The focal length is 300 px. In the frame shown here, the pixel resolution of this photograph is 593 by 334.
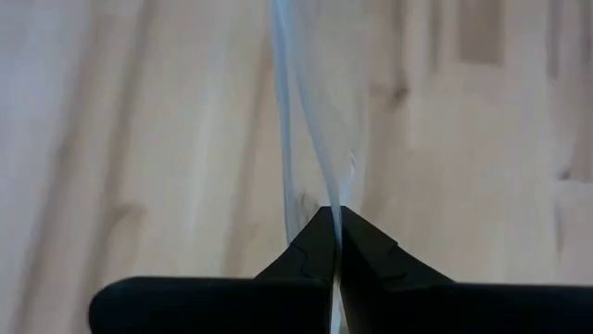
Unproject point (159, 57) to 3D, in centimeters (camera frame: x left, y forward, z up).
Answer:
(13.0, 27.9, 10.6)

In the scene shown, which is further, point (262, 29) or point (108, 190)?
point (262, 29)

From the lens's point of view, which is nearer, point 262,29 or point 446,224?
point 446,224

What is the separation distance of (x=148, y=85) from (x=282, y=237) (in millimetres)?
183

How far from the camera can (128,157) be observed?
26.2cm

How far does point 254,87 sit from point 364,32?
11.9 cm

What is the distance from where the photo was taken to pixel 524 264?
9.90 inches

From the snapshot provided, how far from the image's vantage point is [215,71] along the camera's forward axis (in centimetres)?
27.7

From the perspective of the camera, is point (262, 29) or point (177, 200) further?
point (262, 29)

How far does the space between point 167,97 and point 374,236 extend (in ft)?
0.829

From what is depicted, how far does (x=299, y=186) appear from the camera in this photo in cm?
25.8

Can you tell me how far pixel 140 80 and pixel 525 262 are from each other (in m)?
0.375

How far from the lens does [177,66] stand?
0.277 meters

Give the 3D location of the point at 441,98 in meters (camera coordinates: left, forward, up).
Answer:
(-0.131, 0.276, 0.066)

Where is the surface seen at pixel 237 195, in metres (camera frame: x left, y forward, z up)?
(0.053, 0.258, -0.021)

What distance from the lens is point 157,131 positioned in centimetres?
26.7

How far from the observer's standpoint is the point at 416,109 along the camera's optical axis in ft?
0.899

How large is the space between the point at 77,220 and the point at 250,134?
16.4 cm

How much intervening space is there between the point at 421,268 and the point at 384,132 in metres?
0.220

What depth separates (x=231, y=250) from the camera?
25.0 cm

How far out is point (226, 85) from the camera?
275 mm
